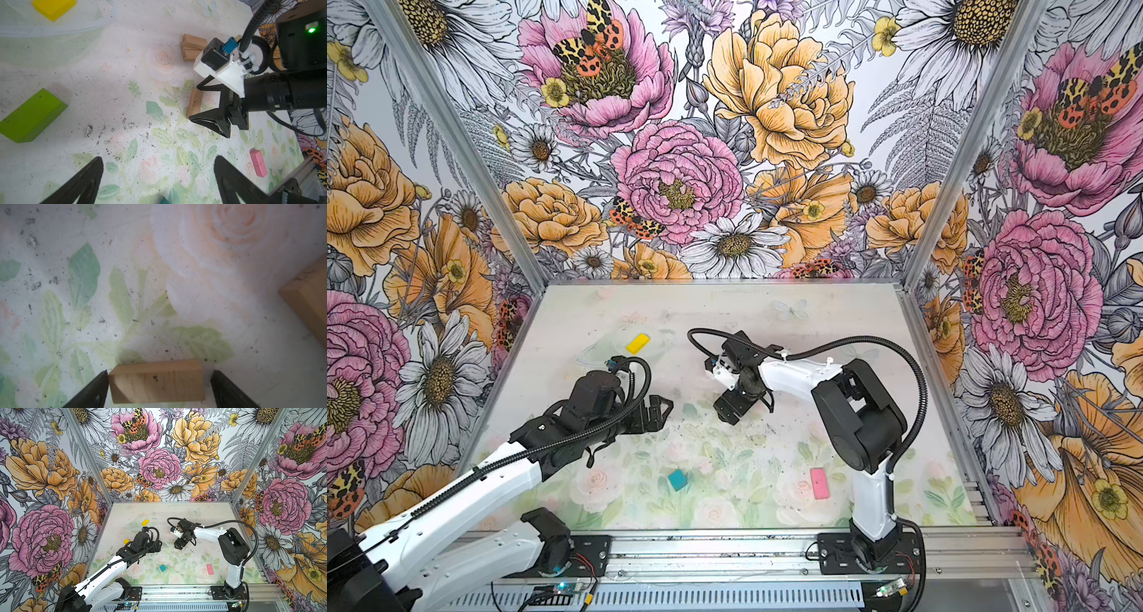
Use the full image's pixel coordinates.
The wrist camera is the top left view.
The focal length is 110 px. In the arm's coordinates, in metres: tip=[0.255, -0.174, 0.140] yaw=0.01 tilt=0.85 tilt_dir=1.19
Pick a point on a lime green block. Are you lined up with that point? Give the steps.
Lime green block: pixel (31, 114)
Going straight down, the gripper lands at: (129, 149)
Gap right in the picture ≈ -0.130 m
Gap up in the picture ≈ 0.045 m
Picture right, in the arm's axes = (cos(yaw), sin(yaw)) = (cos(0.01), sin(0.01)) = (1.000, 0.010)
Picture up, in the arm's axes = (-sin(yaw), cos(yaw)) = (-0.010, 1.000)
Move = gap right · picture right + gap up · picture up = -0.130 · (1.000, 0.010) + 0.045 · (-0.010, 1.000) = (-0.130, 0.044) m
New position = tip + move = (0.255, -0.174) + (-0.130, 0.044) = (0.125, -0.130) m
Distance to move = √((-0.130)² + 0.044²) = 0.137 m
Lined up (within 0.02 m)? 0.137 ≥ 0.02, so no
